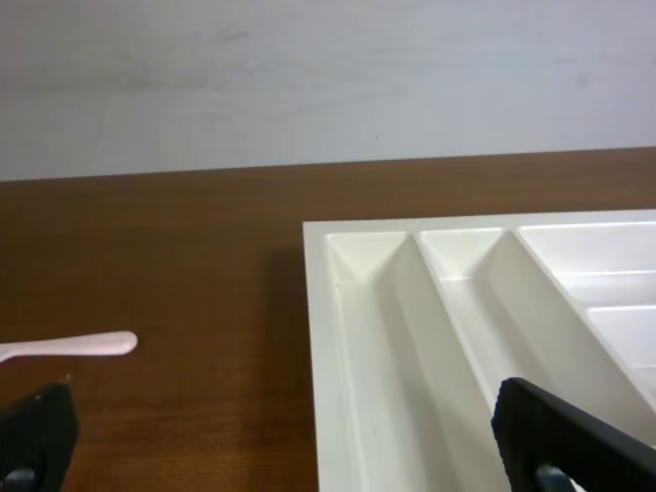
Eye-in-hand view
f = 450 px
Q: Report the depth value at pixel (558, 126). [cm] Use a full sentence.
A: The estimated depth of pixel (558, 126) from the camera is 63.7cm.
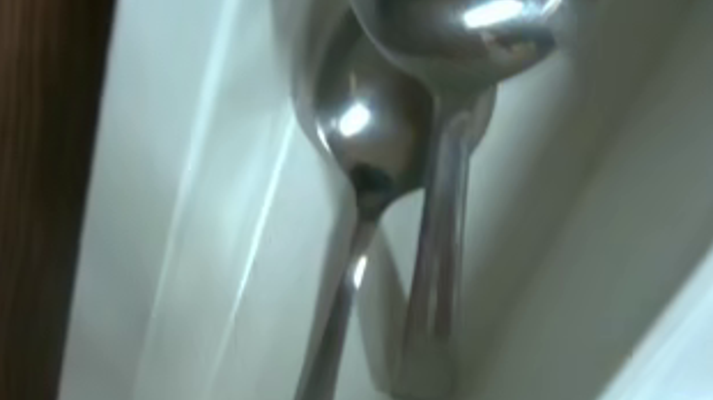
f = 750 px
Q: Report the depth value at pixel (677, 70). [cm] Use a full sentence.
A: The estimated depth of pixel (677, 70) from the camera is 16.1cm.
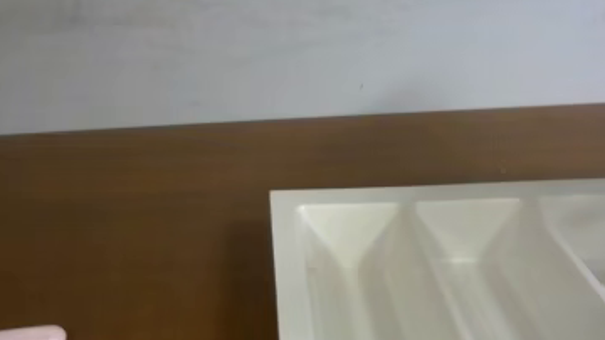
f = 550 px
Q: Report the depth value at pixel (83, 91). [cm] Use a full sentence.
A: The estimated depth of pixel (83, 91) from the camera is 58.5cm.
